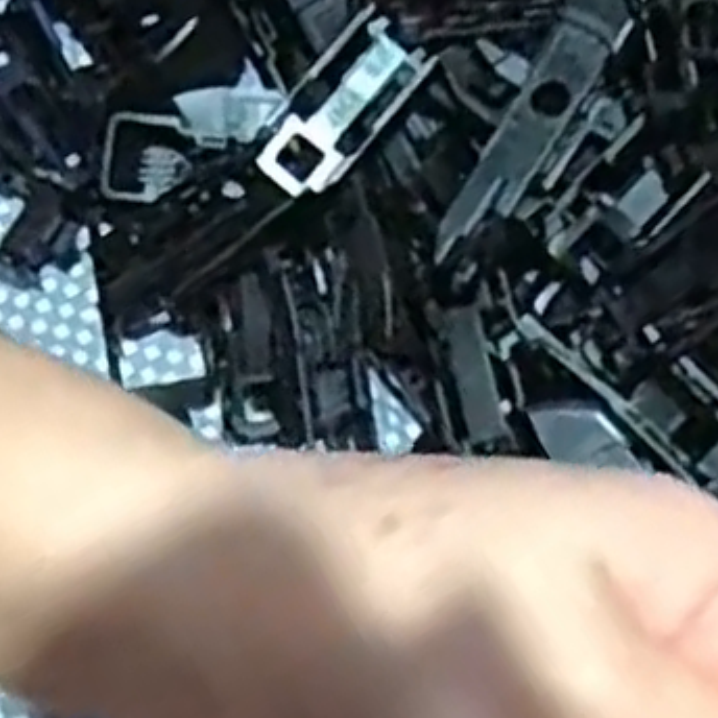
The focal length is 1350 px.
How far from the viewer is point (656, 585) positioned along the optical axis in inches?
7.32

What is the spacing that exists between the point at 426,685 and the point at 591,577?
26mm

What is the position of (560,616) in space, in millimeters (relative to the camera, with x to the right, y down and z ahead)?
(25, 32, 171)

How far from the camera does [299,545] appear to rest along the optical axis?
0.565ft

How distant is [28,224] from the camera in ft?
0.95

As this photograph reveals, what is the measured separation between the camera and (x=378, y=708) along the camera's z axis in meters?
0.17

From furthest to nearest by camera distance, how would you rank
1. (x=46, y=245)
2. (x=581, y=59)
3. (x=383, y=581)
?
1. (x=46, y=245)
2. (x=581, y=59)
3. (x=383, y=581)

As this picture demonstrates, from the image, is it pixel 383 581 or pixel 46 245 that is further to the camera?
pixel 46 245

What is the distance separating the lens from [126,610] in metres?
0.18

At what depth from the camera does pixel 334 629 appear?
168 millimetres

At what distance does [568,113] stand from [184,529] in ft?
0.38

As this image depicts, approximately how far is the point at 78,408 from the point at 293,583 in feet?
0.17

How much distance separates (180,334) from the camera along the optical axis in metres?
0.29

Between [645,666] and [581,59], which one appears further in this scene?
[581,59]

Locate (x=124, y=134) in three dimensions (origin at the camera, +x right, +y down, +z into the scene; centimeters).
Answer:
(-5.1, -4.8, 28.7)

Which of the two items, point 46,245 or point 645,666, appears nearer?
point 645,666

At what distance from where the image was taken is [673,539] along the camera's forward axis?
0.19 meters

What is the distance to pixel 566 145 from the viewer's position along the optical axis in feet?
0.84

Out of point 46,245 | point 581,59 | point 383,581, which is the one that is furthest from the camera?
point 46,245

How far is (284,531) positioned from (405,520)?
16mm

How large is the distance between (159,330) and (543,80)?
9.9 centimetres

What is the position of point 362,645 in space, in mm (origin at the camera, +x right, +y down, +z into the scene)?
(0, 34, 167)
